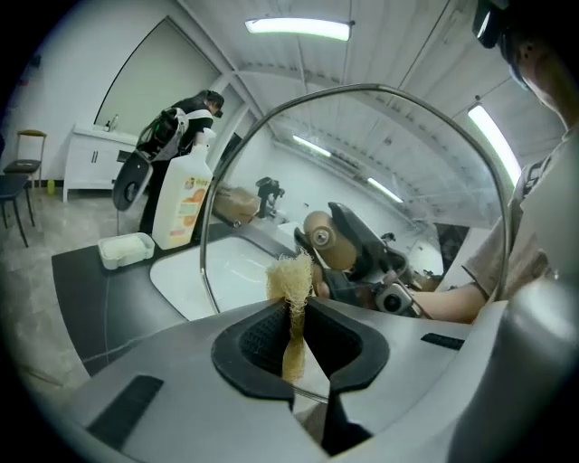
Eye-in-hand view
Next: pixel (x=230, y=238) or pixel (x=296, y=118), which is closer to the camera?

Pixel (x=230, y=238)

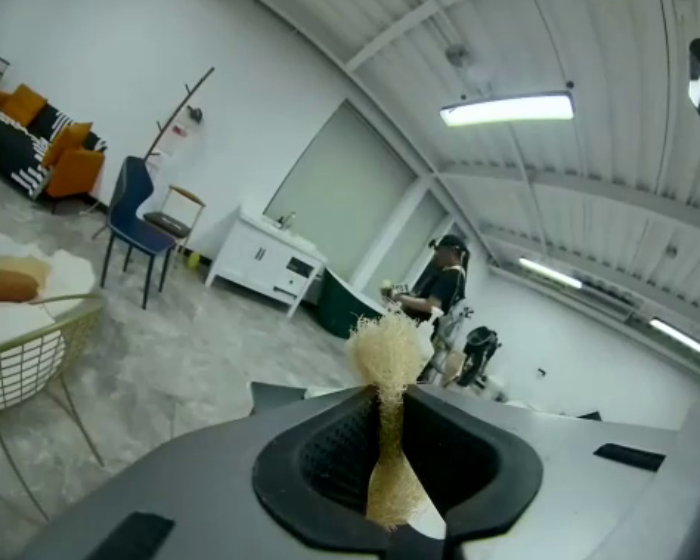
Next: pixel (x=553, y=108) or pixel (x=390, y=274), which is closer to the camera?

Pixel (x=553, y=108)

